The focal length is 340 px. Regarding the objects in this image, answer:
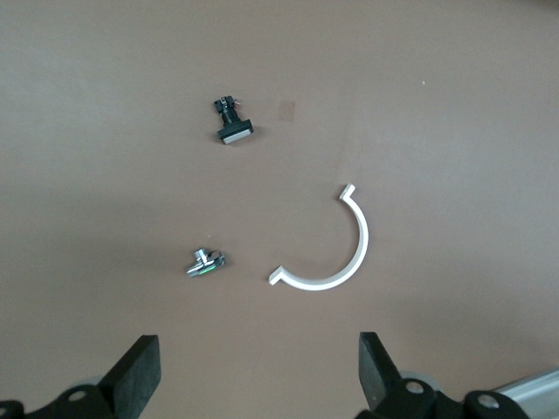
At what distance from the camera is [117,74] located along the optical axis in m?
0.489

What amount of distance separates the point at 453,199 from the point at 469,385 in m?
0.327

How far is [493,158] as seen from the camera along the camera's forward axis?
537mm

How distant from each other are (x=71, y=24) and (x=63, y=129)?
0.488 feet

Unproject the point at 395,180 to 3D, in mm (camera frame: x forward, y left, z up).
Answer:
(532, -178, 52)

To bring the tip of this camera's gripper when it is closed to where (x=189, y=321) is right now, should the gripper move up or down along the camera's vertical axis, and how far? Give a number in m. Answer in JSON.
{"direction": "down", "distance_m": 0.111}

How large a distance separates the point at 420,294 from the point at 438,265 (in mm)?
56

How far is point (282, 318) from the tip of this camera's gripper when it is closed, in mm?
398

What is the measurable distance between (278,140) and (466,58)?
1.040 feet

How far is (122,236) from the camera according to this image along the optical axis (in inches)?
20.36

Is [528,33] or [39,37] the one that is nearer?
[39,37]

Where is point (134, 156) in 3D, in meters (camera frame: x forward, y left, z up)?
(0.504, 0.220, 0.085)

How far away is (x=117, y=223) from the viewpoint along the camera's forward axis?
20.24 inches

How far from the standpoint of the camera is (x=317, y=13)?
496 millimetres

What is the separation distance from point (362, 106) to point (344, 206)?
0.155 m

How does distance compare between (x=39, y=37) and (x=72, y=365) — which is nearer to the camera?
(x=39, y=37)

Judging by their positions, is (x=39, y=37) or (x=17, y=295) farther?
(x=17, y=295)

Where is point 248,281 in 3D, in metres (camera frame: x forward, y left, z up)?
(0.537, 0.053, -0.108)

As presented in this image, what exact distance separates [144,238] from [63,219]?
0.407ft

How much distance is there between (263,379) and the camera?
0.558m

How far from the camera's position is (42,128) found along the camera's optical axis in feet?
1.613

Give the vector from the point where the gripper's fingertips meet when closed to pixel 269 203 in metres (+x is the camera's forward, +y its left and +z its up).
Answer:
(0.361, 0.009, 0.077)

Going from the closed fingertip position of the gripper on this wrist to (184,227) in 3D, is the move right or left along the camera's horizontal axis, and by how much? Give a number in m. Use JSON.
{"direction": "left", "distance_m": 0.140}

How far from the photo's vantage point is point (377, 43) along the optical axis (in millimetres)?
506

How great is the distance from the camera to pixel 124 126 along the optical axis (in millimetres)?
498
